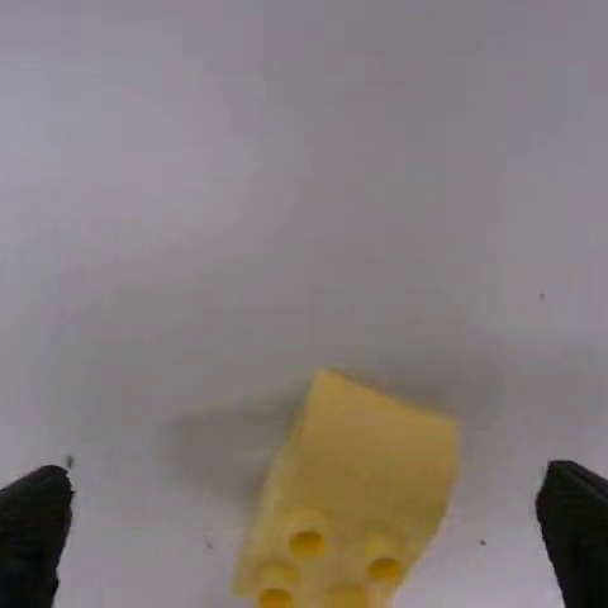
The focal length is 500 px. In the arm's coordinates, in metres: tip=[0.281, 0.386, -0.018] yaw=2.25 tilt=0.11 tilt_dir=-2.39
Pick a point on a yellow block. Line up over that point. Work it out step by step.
Yellow block: pixel (373, 456)
Spot straight below the gripper: (309, 492)
Error right in the picture: about 0.012 m
Error up in the picture: about 0.007 m
Picture right, in the arm's axes = (cos(yaw), sin(yaw)) = (cos(2.25), sin(2.25)) = (-0.628, 0.778)
Picture up, in the arm's axes = (-sin(yaw), cos(yaw)) = (-0.778, -0.628)
Move = error right * picture right + error up * picture up = 0.012 * (-0.628, 0.778) + 0.007 * (-0.778, -0.628) = (-0.013, 0.005) m
Target = tip + move = (0.281, 0.386) + (-0.013, 0.005) = (0.268, 0.391) m
Distance to move = sqrt((-0.013)^2 + 0.005^2) = 0.014 m
Lined up before the move (within 0.02 m)? 0.014 < 0.02, so yes
